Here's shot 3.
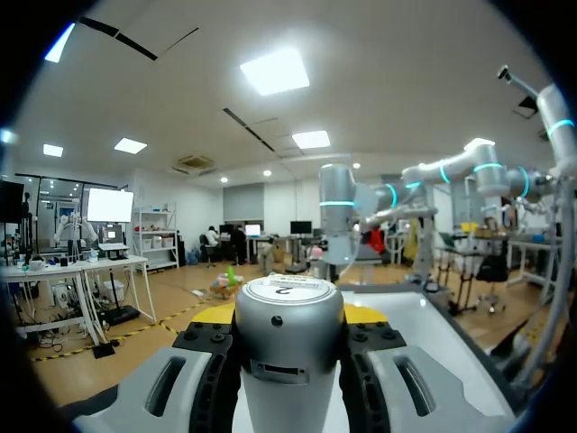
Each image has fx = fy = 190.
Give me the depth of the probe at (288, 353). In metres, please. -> 0.073
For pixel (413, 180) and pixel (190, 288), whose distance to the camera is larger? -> pixel (190, 288)
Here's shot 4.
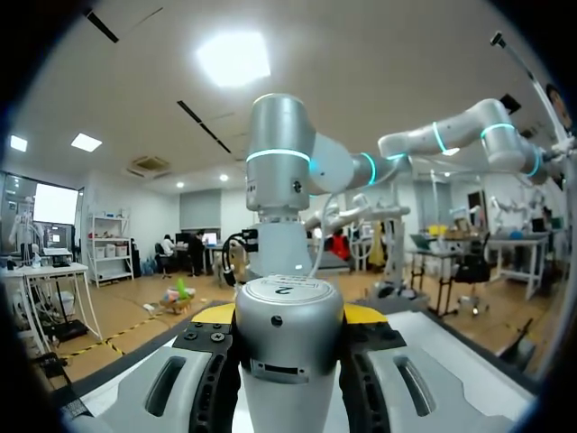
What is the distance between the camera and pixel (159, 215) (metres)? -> 4.700
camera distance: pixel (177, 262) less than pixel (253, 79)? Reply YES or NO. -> NO.
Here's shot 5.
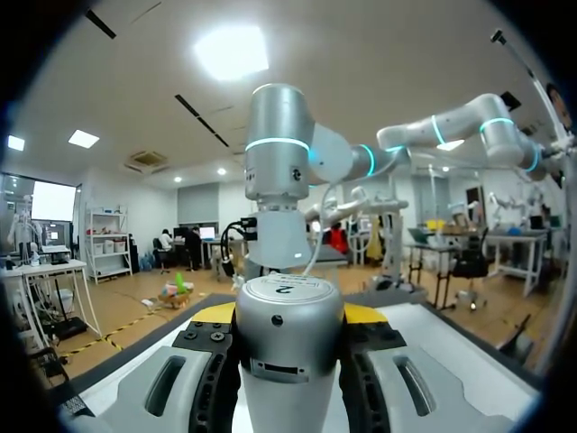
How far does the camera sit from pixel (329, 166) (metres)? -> 0.316
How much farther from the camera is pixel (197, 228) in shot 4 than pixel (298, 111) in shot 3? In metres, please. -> 2.782
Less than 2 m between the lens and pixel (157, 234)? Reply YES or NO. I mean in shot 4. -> NO.
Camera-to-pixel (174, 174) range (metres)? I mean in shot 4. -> 3.901
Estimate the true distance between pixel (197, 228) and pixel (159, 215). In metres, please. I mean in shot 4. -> 1.277
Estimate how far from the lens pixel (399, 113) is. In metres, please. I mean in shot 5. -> 2.240
